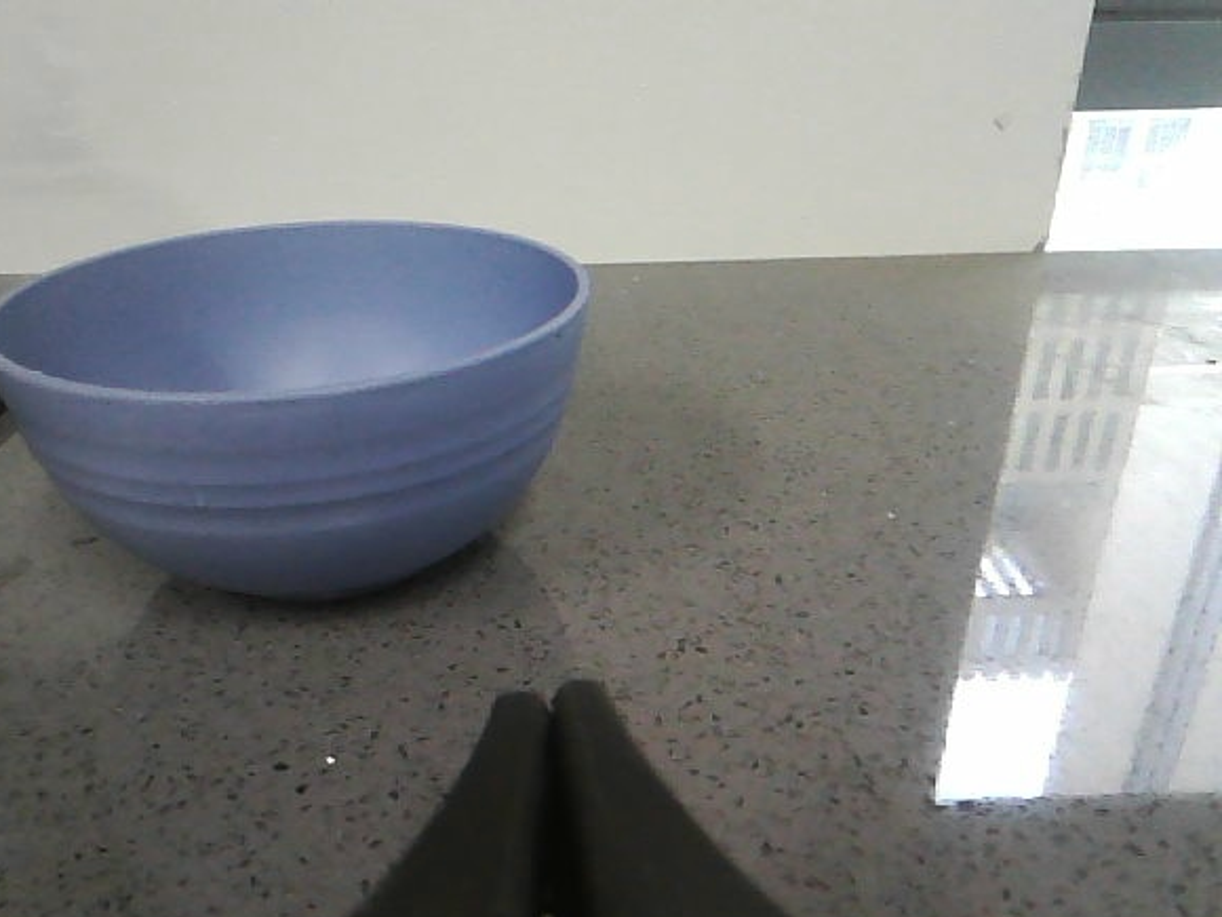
Quick check: width of the light-blue ribbed bowl?
12 cm
